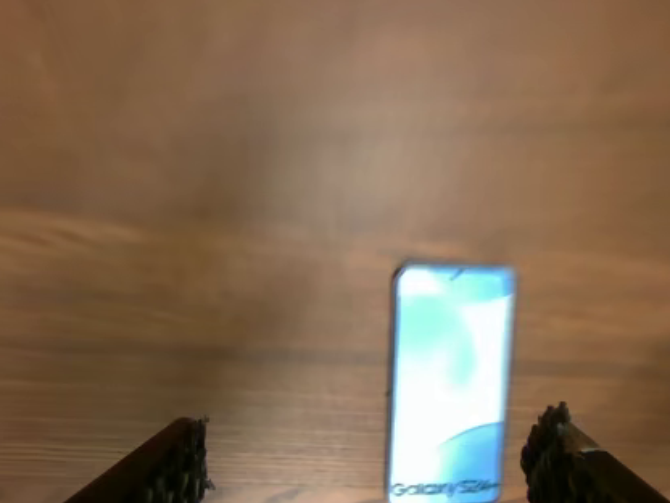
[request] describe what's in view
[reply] A smartphone with a light blue and green picture on its front lies on a brown wood-grain surface, with two dark gripper fingers at the bottom edge.
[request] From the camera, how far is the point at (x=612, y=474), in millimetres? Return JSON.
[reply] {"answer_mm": 71}
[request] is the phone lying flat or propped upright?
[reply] It's lying flat on the surface.
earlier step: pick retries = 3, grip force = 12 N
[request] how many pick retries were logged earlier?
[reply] 3 retries
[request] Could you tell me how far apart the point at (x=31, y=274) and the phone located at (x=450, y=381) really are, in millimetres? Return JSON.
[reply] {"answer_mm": 257}
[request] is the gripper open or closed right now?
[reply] The gripper is open, with a wide gap between its two fingers.
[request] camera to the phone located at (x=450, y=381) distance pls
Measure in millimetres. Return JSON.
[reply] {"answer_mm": 328}
